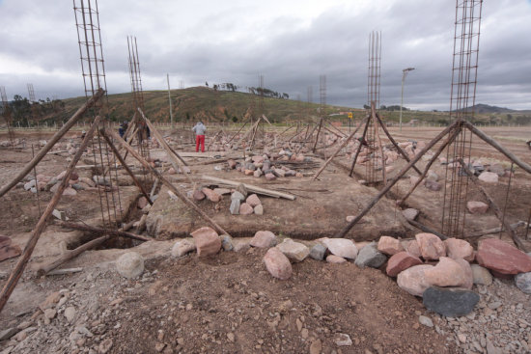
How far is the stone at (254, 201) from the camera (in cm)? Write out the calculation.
Edge pixels: (246, 202), (258, 196)
Physical size ≈ 27.1 cm
Apparent size = √((258 - 246)² + (202 - 196)²) = 13 px
Focal length ≈ 270 px
Depth = focal length × physical size / apparent size = 270 × 27.1 / 13 = 562.8 cm
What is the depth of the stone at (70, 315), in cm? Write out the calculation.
Edge pixels: (70, 306), (70, 322)
Physical size ≈ 14.9 cm
Apparent size = 322 - 306 = 16 px
Depth = focal length × physical size / apparent size = 270 × 14.9 / 16 = 251.4 cm
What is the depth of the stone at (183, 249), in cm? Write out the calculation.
Edge pixels: (171, 254), (193, 242)
Physical size ≈ 33.8 cm
Apparent size = √((193 - 171)² + (254 - 242)²) = 25 px
Depth = focal length × physical size / apparent size = 270 × 33.8 / 25 = 365.0 cm
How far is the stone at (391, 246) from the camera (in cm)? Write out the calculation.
Edge pixels: (377, 247), (403, 247)
Physical size ≈ 32.5 cm
Apparent size = 403 - 377 = 26 px
Depth = focal length × physical size / apparent size = 270 × 32.5 / 26 = 337.5 cm
